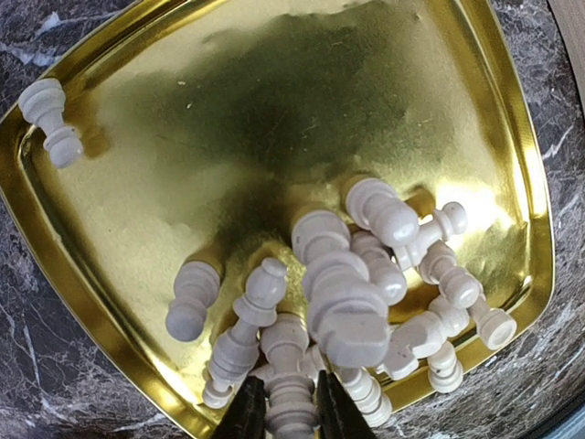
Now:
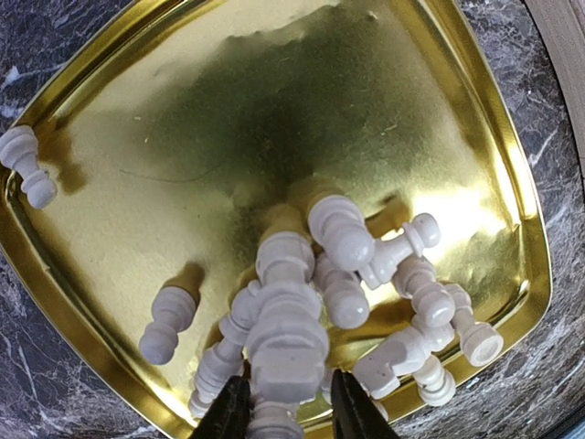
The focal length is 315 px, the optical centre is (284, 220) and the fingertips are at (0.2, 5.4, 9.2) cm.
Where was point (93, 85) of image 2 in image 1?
[138, 44]
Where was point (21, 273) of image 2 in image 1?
[31, 241]
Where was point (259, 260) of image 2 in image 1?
[297, 236]
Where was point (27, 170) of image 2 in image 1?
[53, 126]
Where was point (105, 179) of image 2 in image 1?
[137, 144]
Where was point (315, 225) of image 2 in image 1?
[356, 204]
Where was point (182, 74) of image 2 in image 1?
[233, 44]
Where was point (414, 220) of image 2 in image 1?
[444, 208]
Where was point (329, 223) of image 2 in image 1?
[371, 203]
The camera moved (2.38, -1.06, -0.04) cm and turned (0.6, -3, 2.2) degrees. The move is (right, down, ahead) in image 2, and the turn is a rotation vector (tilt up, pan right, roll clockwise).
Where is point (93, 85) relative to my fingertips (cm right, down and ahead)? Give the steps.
Match in image 1: (138, 44)
Lens distortion: too large to triangulate
Estimated depth ~ 8.3 cm
Right of the camera ~ -6.3 cm
Down from the camera ~ -4.4 cm
From the fingertips = (right, down, depth) - fingertips = (-6.3, -4.4, 8.3) - (0.2, 5.4, 9.2) = (-6.5, -9.8, -0.9) cm
If I closed now, would that point be between the fingertips? no
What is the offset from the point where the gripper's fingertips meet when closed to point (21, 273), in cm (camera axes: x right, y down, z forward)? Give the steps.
Match in image 1: (31, 241)
Lens distortion: too large to triangulate
Estimated depth ~ 9.4 cm
Right of the camera ~ -10.6 cm
Down from the camera ~ 2.1 cm
From the fingertips = (right, down, depth) - fingertips = (-10.6, 2.1, 9.4) - (0.2, 5.4, 9.2) = (-10.8, -3.3, 0.2) cm
If I closed now, would that point be between the fingertips? no
